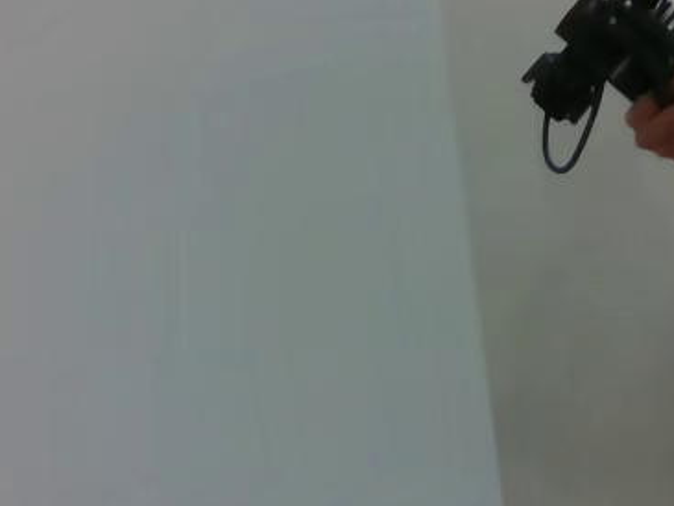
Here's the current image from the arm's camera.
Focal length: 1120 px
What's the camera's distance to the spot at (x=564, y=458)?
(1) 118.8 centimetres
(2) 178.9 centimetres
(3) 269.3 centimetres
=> 2
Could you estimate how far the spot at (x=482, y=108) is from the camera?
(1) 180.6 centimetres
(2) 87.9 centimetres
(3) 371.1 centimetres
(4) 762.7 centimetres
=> 1
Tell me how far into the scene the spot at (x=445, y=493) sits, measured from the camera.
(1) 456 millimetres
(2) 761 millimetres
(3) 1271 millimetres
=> 2
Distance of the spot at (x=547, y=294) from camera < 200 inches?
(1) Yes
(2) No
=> 1
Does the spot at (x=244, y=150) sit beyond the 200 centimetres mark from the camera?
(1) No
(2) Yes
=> 1
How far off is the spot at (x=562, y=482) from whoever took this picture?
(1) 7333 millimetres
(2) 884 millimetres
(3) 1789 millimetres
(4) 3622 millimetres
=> 3
